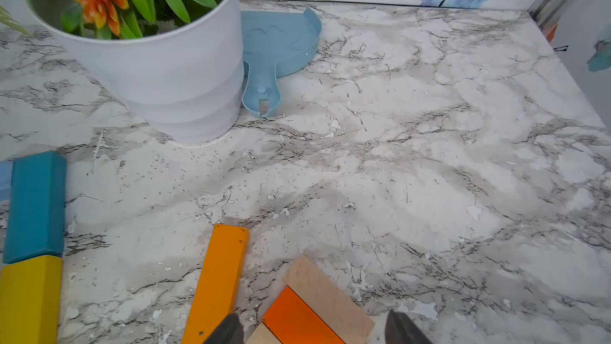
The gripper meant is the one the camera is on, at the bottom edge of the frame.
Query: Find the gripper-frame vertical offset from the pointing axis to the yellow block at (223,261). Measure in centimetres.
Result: It's 4.2 centimetres down in the gripper's frame.
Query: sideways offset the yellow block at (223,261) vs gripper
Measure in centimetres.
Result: Just about 7.0 centimetres left.
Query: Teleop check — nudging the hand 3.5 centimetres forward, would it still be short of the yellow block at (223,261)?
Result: Yep.
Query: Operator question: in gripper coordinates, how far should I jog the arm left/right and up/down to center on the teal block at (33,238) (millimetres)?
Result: It's 216 millimetres left and 23 millimetres down.
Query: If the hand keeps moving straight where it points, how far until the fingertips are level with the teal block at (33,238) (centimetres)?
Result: 8.6 centimetres forward.
